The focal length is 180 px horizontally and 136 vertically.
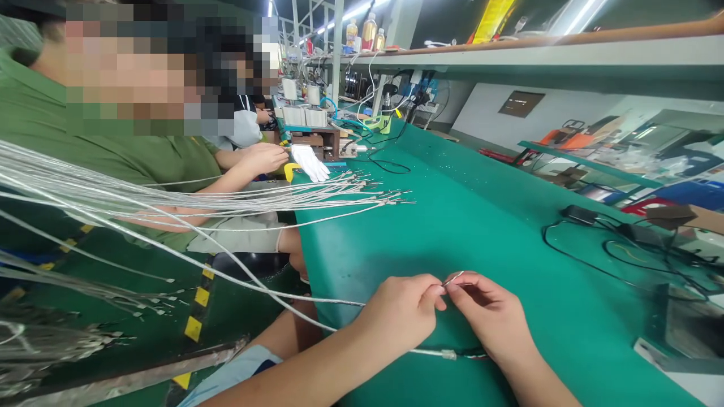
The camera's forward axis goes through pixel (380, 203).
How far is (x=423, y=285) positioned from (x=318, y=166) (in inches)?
18.98

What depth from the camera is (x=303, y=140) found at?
1.651 ft

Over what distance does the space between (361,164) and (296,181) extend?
24.6cm

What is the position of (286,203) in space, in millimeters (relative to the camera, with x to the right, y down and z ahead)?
(-206, 1, 389)

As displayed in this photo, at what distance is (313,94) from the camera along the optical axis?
44.9cm

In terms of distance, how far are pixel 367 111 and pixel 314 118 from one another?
1.406 meters

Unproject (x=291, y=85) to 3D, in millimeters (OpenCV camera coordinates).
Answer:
(-209, -370, 420)

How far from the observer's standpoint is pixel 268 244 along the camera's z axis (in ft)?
1.895

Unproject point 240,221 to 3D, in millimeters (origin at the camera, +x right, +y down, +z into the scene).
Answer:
(-460, 80, 584)

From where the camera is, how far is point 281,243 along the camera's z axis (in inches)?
23.37

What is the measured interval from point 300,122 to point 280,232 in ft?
1.459

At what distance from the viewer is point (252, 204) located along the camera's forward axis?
0.346 m

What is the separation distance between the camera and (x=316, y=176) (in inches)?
20.01

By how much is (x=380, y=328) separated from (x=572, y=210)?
2.735ft

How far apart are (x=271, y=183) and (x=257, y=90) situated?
38.66 inches

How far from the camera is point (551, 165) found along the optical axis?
333.6cm

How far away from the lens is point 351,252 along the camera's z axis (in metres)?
0.333

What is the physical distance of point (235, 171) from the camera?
0.457 m
